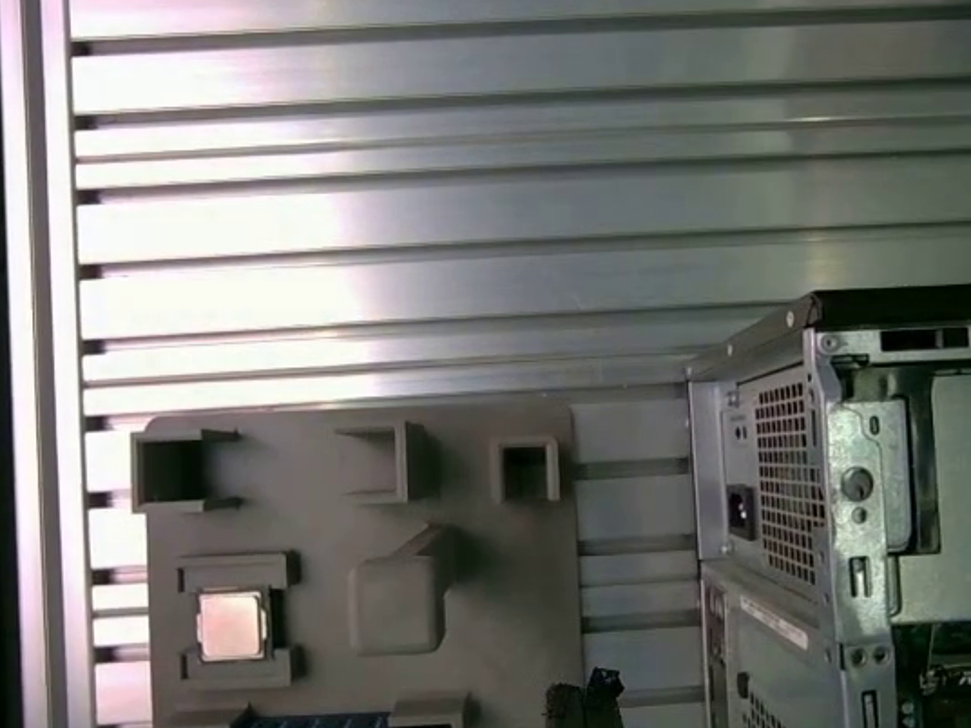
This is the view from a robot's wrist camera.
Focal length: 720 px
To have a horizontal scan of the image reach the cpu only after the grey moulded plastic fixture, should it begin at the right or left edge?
right
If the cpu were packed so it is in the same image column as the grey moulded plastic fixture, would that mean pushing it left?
no
